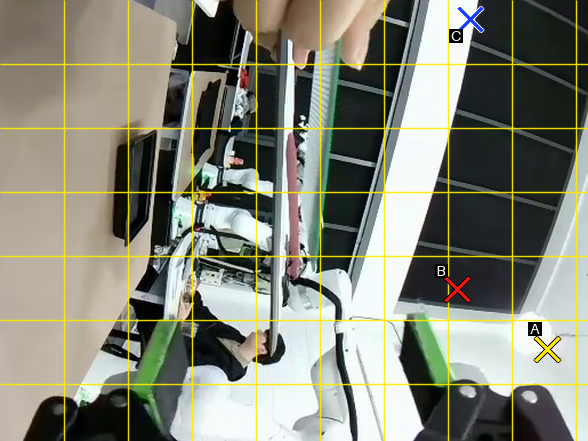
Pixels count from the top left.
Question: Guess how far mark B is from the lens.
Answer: 538cm

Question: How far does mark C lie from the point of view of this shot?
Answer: 389cm

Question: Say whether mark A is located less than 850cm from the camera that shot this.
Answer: yes

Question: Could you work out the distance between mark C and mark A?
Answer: 435cm

